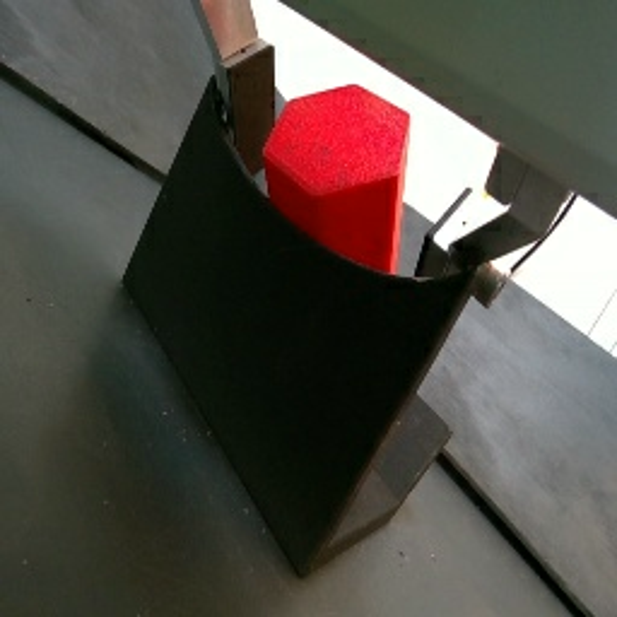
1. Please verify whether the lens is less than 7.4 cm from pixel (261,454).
Nope
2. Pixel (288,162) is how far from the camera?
Roughly 12 cm
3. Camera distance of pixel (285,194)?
Roughly 12 cm
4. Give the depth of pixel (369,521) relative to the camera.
Roughly 13 cm
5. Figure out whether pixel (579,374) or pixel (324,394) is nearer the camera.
Pixel (324,394)
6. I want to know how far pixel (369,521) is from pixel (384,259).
Roughly 7 cm
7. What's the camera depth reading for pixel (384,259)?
Roughly 13 cm
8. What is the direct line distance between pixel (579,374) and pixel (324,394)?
Roughly 34 cm
